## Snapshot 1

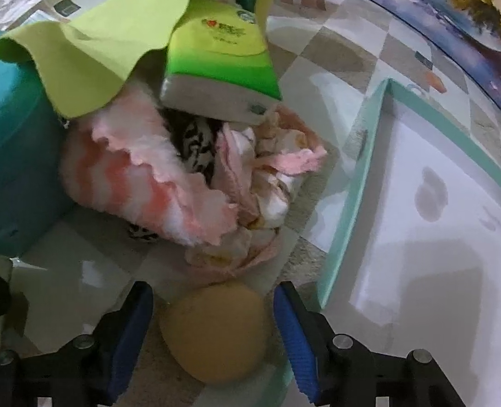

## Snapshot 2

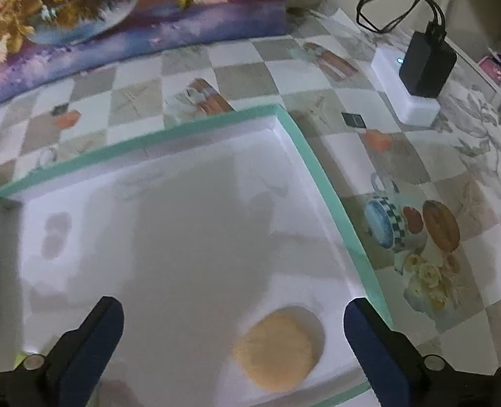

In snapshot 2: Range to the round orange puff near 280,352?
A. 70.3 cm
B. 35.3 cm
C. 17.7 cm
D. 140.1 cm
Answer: C
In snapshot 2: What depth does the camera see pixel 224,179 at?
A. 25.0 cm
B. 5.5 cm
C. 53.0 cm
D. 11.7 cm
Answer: A
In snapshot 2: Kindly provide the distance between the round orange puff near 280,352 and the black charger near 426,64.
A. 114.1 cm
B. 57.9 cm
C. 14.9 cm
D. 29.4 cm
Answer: D
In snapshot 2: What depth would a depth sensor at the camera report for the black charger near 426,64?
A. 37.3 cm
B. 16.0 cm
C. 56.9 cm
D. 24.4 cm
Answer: D
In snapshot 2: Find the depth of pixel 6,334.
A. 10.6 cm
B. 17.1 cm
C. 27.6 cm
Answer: B
